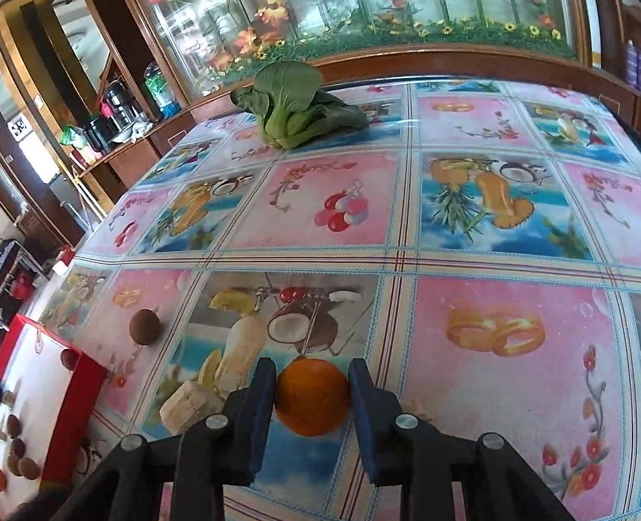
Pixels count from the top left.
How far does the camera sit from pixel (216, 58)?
102.3 cm

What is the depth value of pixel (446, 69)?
83.8 cm

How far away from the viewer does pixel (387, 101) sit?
34.3 cm

